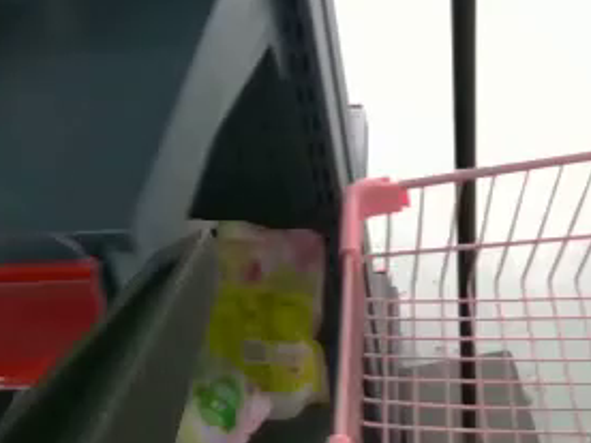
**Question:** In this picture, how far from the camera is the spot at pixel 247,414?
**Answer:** The camera is 16.9 inches from the spot at pixel 247,414.

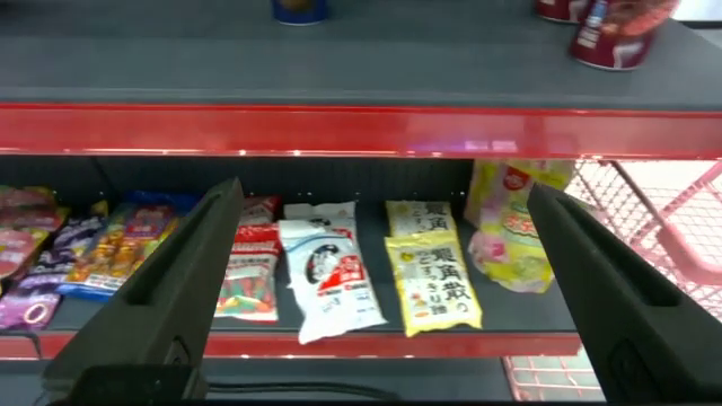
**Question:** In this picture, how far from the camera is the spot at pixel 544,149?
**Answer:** The camera is 11.5 inches from the spot at pixel 544,149.

